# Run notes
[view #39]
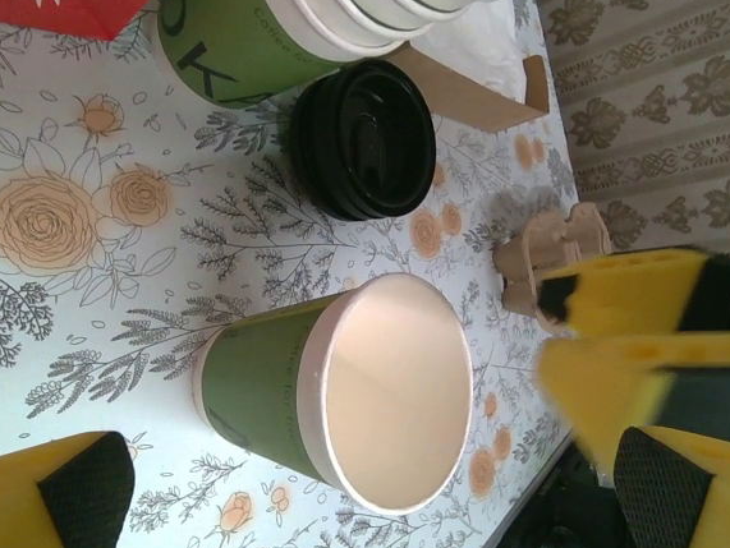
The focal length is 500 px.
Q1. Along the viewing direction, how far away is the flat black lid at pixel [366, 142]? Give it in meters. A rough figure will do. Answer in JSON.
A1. {"result_m": 0.31}

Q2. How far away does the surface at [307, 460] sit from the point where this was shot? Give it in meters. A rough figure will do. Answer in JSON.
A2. {"result_m": 0.17}

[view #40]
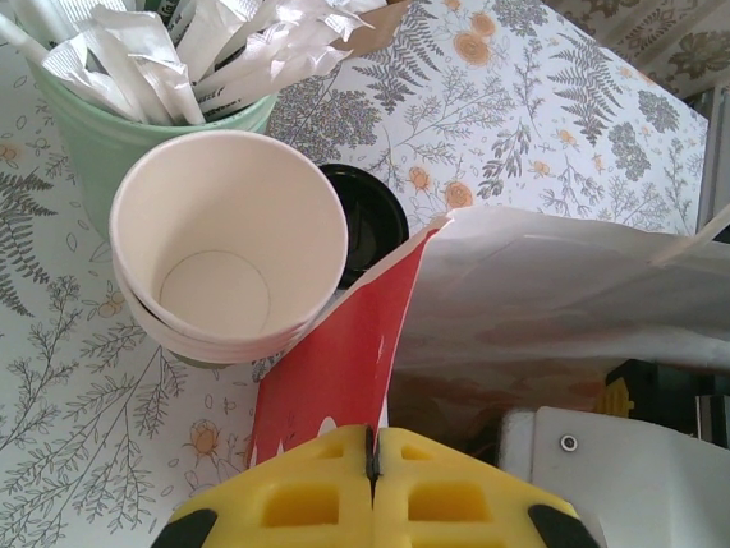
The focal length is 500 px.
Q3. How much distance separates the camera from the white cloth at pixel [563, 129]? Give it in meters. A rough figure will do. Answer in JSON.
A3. {"result_m": 0.51}

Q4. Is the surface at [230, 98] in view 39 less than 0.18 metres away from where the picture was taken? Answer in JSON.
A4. {"result": false}

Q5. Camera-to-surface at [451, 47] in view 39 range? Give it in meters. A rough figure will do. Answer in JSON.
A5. {"result_m": 0.37}

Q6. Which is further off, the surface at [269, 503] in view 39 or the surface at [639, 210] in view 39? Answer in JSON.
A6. {"result": "surface at [639, 210] in view 39"}

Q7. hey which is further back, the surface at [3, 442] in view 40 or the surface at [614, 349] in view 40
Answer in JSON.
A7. {"result": "surface at [3, 442] in view 40"}

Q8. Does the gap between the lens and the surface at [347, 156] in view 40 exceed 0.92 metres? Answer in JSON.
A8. {"result": false}

